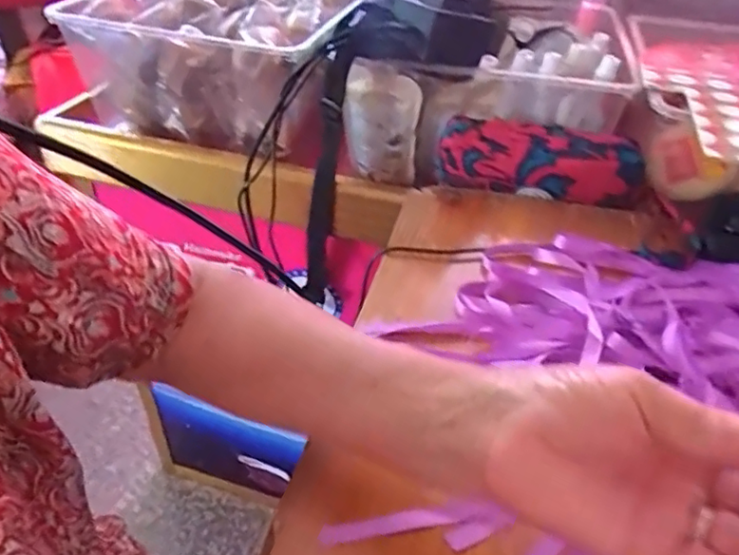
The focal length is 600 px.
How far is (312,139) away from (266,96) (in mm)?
116

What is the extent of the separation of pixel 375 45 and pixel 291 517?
0.451m

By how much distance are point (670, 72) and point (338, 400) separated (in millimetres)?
453

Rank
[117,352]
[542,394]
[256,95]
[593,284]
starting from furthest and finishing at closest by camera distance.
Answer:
1. [256,95]
2. [593,284]
3. [117,352]
4. [542,394]

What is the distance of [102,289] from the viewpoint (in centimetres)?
27.8

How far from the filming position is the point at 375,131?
2.083 feet

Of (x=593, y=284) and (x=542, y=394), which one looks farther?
(x=593, y=284)

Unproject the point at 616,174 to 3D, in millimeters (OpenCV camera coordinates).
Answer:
(215, -89, 520)

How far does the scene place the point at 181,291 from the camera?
0.327 meters

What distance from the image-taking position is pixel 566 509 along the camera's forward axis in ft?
0.797

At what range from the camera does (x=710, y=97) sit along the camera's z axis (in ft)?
1.660

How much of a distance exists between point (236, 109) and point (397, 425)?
504mm

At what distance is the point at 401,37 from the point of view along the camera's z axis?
1.862ft

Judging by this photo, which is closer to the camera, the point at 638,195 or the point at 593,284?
the point at 593,284

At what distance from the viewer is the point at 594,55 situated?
0.577 meters

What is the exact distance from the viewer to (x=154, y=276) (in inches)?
12.24

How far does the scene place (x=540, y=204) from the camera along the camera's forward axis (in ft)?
1.849

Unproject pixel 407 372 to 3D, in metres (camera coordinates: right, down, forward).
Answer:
(0.018, 0.045, 0.283)

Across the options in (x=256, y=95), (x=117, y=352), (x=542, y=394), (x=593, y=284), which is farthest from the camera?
(x=256, y=95)

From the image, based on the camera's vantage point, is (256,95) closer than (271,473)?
Yes

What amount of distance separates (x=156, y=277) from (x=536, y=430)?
0.201 m

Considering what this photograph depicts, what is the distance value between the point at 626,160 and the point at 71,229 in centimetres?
44.5

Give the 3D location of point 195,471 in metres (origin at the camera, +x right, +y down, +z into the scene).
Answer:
(-0.330, 0.367, 1.134)
